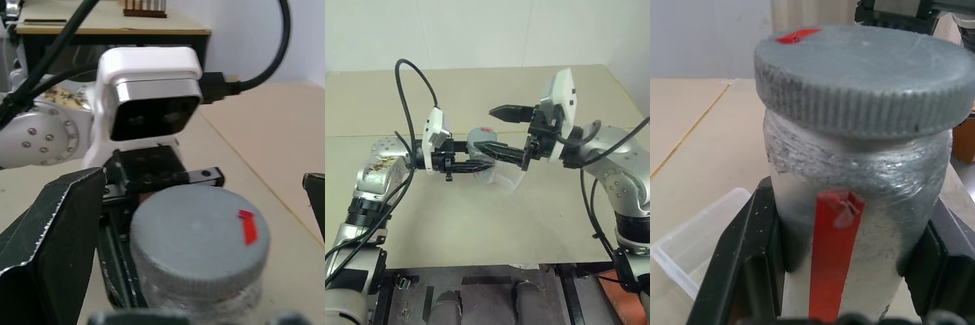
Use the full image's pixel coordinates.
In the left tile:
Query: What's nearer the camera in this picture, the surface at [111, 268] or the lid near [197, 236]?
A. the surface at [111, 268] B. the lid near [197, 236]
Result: B
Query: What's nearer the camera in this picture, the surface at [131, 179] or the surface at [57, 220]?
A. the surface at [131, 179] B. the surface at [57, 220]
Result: B
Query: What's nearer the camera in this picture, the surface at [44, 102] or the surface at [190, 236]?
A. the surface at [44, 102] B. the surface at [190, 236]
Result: B
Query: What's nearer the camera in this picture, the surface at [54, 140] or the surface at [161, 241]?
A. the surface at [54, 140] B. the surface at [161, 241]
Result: B
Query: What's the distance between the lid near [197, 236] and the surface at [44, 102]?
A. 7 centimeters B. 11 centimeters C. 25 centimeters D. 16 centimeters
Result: D
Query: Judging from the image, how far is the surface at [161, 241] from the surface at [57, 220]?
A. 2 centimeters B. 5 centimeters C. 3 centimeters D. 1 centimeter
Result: B
